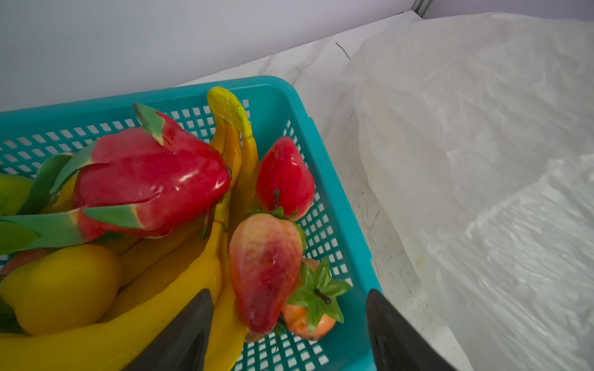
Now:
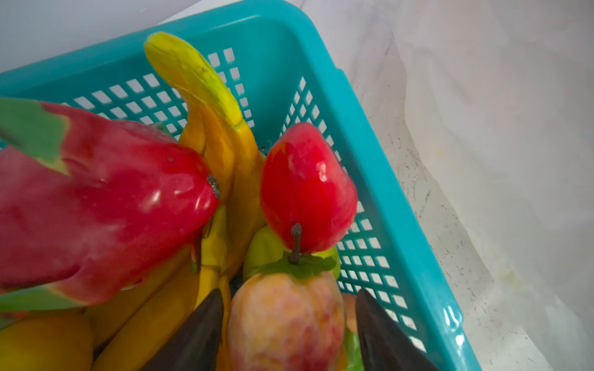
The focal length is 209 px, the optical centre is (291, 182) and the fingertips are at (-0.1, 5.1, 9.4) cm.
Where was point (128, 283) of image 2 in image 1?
[167, 222]
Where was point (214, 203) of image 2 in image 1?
[227, 182]
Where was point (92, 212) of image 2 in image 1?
[166, 168]
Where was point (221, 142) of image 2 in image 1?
[234, 151]
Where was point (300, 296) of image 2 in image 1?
[275, 220]
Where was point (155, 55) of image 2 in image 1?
[213, 96]
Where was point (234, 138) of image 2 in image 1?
[245, 146]
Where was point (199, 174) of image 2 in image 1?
[221, 163]
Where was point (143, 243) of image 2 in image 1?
[185, 194]
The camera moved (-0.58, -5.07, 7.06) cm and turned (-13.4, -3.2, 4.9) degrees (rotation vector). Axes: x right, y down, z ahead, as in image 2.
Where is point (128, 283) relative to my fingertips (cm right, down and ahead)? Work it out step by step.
Match in image 1: (167, 222)
Lens distortion: small
With the camera's turn undone = (167, 222) rotated by (13.4, 3.2, -4.9) degrees = (186, 182)
Shift in y = 182 - 283 = -101 px
Pixels from centre = 182 - 182 = 0 px
Depth = (focal length · move down - pixels from centre · move ahead) / shift = (209 · (-5.07) - 0 · 7.06) / (-101) = (-1059.63 - 0) / (-101) = -1059.63 / (-101) = 10.5 cm
Right of the camera ≈ -8.2 cm
Down from the camera ≈ 4.8 cm
From the fingertips = (right, down, depth) - fingertips = (-8.2, 4.8, 10.5) - (-0.1, 5.1, 9.4) = (-8.1, -0.3, 1.1) cm
If I closed now, would that point be between the fingertips? no
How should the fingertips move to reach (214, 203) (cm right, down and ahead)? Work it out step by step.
Match in image 1: (227, 182)
Lens distortion: small
With the camera's turn undone = (227, 182) rotated by (13.4, 3.2, -4.9) degrees = (236, 138)
Shift in y = 138 - 203 = -65 px
Pixels from centre = 138 - 182 = -44 px
Depth = (focal length · move down - pixels from centre · move ahead) / shift = (209 · (-5.07) - (-44) · 7.06) / (-65) = (-1059.63 - (-310.64)) / (-65) = -748.99 / (-65) = 11.5 cm
Right of the camera = (x - centre x) · depth / focal length = (214 - 291) · 11.5 / 209 = -4.2 cm
Down from the camera = (y - centre y) · depth / focal length = (203 - 182) · 11.5 / 209 = 1.2 cm
From the fingertips = (right, down, depth) - fingertips = (-4.2, 1.2, 11.5) - (-0.1, 5.1, 9.4) = (-4.1, -3.9, 2.1) cm
If I closed now, would that point be between the fingertips? no
